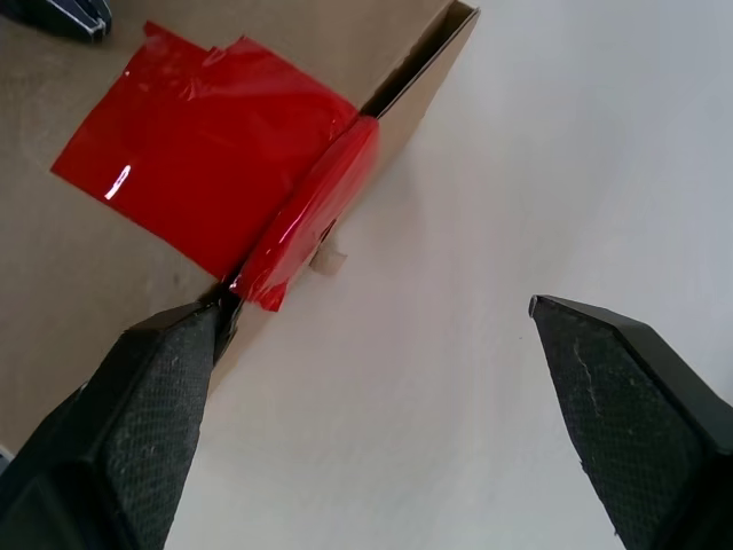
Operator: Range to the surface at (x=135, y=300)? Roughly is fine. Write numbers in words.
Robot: Nine centimetres
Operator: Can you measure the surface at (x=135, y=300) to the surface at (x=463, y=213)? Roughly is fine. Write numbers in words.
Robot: Twelve centimetres
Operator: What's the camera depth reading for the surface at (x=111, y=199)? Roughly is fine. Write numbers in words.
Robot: Ten centimetres
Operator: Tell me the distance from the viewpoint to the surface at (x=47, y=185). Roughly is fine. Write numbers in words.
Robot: Ten centimetres
